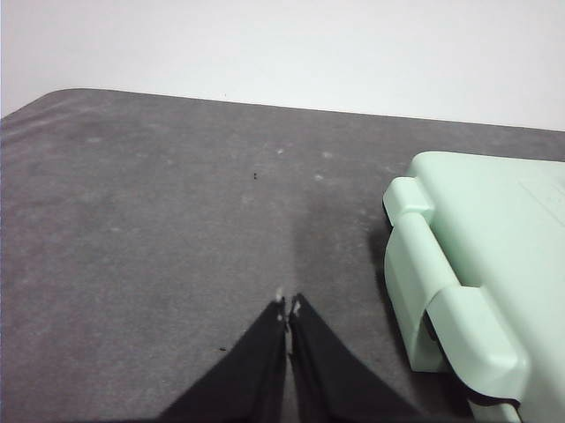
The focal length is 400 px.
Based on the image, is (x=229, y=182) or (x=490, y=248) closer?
(x=490, y=248)

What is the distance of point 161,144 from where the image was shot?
516 millimetres

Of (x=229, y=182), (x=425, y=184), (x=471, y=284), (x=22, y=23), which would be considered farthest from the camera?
(x=22, y=23)

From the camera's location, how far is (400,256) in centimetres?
26.9

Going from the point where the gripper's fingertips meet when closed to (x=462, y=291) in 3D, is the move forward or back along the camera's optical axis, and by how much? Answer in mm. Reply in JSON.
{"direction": "forward", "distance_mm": 83}

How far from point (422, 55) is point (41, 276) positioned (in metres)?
0.625

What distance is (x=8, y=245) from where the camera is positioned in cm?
31.8

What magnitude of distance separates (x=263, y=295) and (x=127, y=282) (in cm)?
10.1

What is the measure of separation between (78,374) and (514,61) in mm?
748

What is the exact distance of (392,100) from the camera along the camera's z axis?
2.310 feet

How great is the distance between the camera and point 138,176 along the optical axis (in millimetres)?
436

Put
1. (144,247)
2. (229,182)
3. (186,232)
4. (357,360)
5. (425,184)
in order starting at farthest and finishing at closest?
(229,182)
(186,232)
(144,247)
(425,184)
(357,360)

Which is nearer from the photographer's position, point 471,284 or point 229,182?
point 471,284

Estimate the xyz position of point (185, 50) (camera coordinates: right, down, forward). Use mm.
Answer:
(-168, -263, 654)

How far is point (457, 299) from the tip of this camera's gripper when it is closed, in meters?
0.116

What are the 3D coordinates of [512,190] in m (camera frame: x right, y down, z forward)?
(0.159, -0.015, 0.288)

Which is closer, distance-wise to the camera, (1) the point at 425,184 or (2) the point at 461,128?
(1) the point at 425,184

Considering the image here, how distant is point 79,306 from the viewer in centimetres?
27.3

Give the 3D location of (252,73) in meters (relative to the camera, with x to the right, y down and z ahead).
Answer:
(-0.061, -0.233, 0.676)

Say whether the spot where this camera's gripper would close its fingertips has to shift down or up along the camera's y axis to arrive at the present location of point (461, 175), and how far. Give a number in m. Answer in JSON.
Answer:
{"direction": "up", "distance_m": 0.057}

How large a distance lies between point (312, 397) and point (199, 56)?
26.21 inches

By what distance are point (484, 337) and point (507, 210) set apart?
0.114 meters

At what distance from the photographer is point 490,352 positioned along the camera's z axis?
0.570 feet

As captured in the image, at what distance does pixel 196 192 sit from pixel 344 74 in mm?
387

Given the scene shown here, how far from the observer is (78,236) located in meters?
0.337

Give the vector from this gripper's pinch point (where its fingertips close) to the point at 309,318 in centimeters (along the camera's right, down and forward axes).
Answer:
(0.4, -0.3, -2.2)

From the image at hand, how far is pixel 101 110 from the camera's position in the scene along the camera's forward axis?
59.7 centimetres
